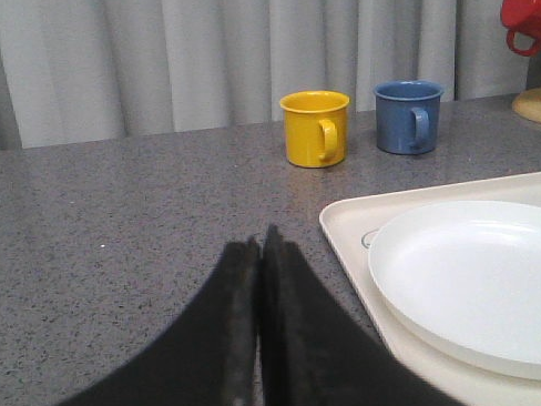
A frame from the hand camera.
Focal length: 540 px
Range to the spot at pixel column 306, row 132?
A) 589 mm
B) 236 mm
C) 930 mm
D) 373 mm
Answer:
A
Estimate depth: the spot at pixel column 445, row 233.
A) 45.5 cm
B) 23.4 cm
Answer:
A
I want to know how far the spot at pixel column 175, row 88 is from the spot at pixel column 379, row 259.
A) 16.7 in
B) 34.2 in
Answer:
A
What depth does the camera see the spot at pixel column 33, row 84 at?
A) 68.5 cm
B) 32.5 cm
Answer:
A
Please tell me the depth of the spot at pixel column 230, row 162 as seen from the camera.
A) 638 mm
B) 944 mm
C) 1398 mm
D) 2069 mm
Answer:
A
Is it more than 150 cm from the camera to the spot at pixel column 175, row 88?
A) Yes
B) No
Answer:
B
